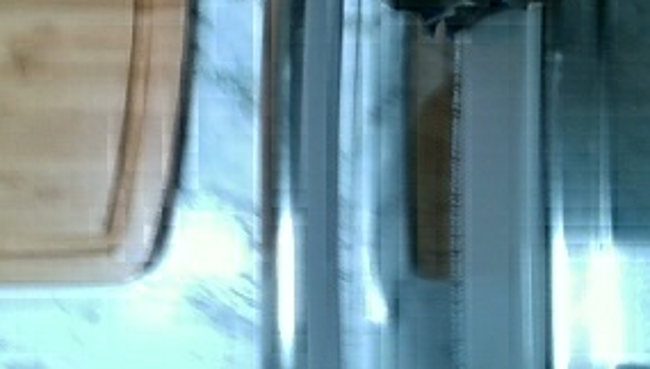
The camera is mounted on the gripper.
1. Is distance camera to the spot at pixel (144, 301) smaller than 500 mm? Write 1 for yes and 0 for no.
1
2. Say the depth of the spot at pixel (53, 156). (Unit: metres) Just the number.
0.35
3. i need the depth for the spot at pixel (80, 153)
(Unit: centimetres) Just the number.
35
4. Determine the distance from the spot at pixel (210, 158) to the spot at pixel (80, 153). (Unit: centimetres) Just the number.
6
